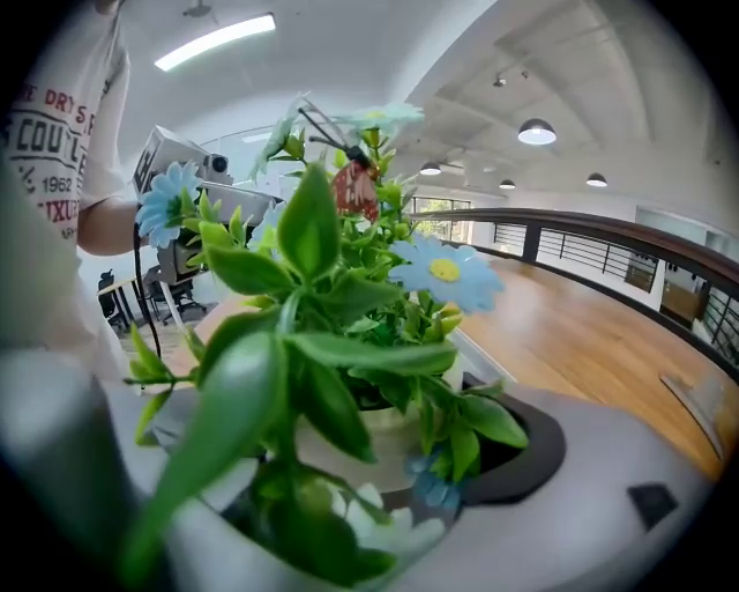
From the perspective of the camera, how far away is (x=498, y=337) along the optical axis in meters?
0.216

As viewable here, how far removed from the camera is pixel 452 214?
1.088 metres

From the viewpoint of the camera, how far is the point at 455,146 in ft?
12.611

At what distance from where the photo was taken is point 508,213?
2.190ft

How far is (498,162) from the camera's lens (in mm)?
3877

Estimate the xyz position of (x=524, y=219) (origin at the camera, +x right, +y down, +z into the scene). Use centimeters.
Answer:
(67.1, -32.4, 58.6)

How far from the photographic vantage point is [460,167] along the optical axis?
3.950 metres

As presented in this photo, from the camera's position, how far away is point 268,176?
1.842 m

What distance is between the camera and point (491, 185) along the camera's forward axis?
14.201 feet

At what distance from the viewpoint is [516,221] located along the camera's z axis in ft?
2.087

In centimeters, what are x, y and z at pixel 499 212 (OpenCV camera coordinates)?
(64.7, -40.9, 72.3)
